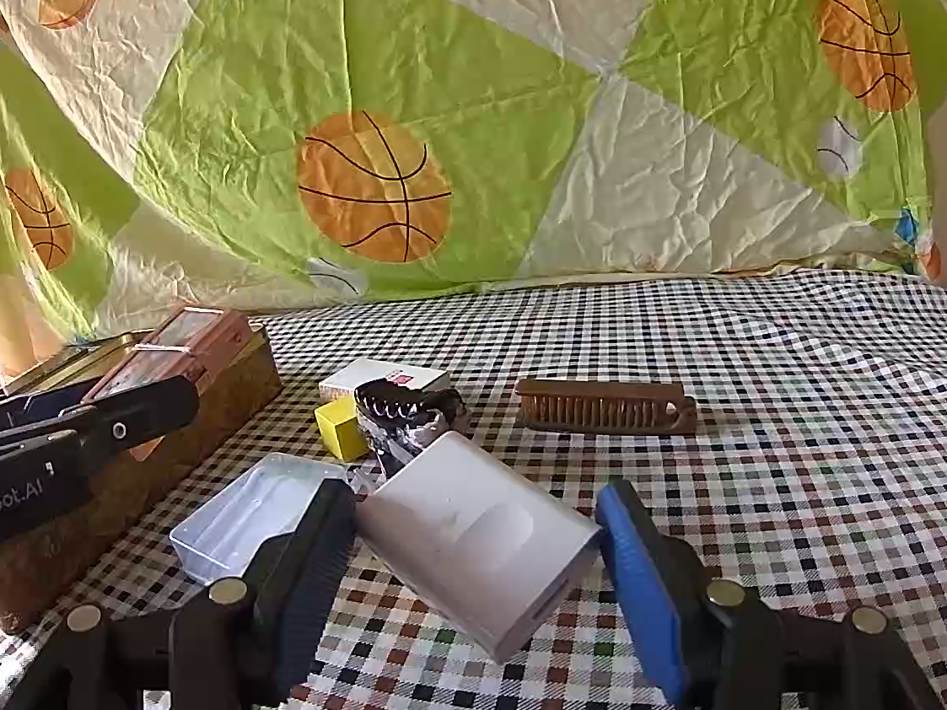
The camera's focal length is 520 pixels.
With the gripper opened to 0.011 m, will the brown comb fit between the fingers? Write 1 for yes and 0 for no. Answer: 0
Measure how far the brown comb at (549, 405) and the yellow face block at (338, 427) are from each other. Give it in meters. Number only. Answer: 0.113
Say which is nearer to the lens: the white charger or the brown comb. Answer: white charger
